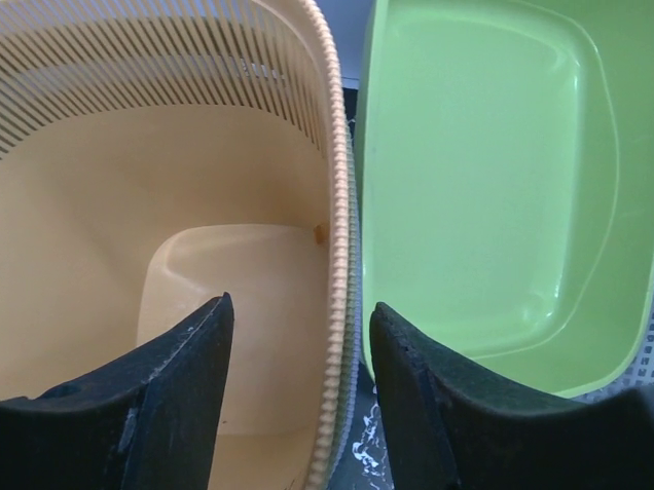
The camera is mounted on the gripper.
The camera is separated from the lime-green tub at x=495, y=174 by 42.6 centimetres.
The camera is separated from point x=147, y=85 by 25.9 centimetres.
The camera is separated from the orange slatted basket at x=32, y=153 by 28.3 centimetres.
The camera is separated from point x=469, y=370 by 8.6 centimetres.
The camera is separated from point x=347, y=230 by 13.5 centimetres.
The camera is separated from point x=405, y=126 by 39.2 centimetres.
